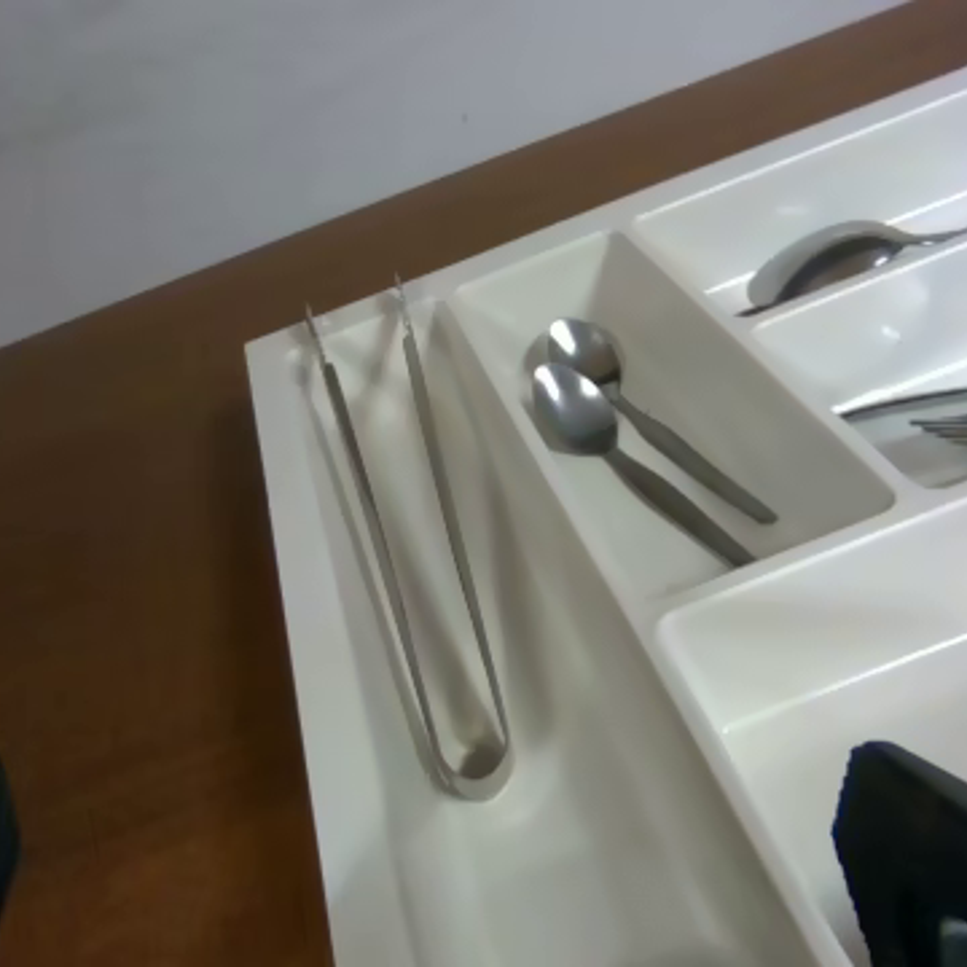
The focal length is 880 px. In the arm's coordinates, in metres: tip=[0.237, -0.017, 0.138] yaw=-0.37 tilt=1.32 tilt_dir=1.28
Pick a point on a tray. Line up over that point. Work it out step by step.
Tray: at (374, 804)
Going straight down, the gripper lands: below the image
Error right in the image ≈ -0.041 m
Error up in the image ≈ 0.056 m
Image right, in the arm's axes = (cos(yaw), sin(yaw)) = (cos(-0.37), sin(-0.37)) = (0.932, -0.362)
Image up, in the arm's axes = (-sin(yaw), cos(yaw)) = (0.362, 0.932)
Move = error right × image right + error up × image up = -0.041 × (0.932, -0.362) + 0.056 × (0.362, 0.932) = (-0.018, 0.067) m
Goal = tip + move = (0.237, -0.017) + (-0.018, 0.067) = (0.219, 0.050) m
Distance to move = √((-0.018)² + 0.067²) = 0.069 m
Lined up to begin with (within 0.02 m)? 0.069 ≥ 0.02, so no
